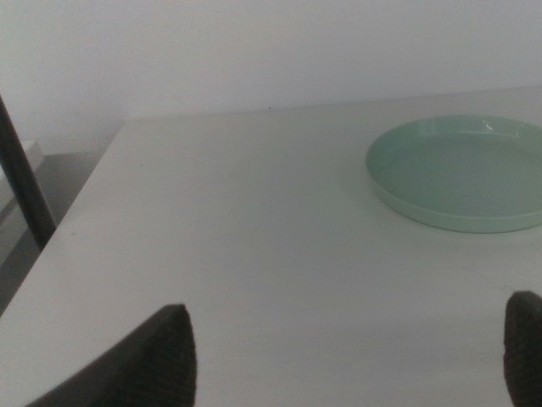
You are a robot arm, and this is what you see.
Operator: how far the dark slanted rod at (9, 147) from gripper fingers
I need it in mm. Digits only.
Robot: 384
